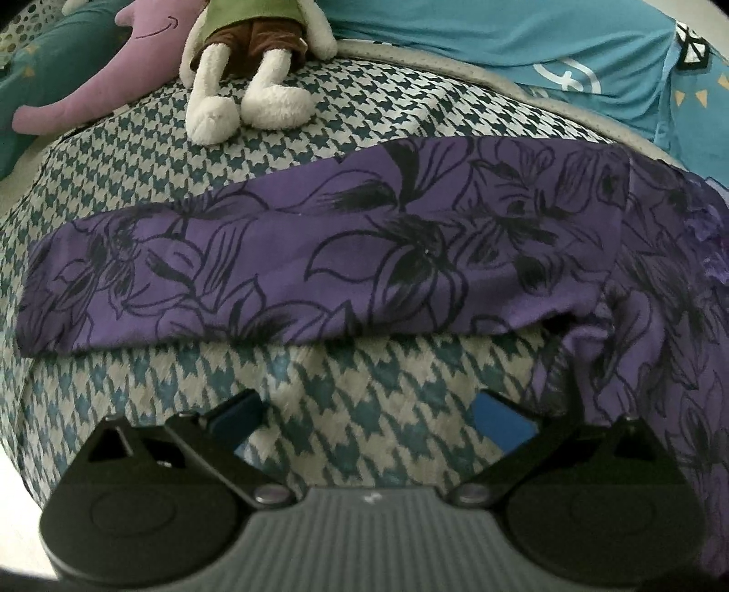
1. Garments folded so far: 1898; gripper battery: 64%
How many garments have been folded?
1898 garments
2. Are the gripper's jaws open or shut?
Open
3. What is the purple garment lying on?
The purple garment is lying on a houndstooth-patterned fabric surface.
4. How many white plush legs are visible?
Two
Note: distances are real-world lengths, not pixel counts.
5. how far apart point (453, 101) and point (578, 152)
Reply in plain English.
Straight-line distance, point (453, 101) to point (578, 152): 12.3 cm.
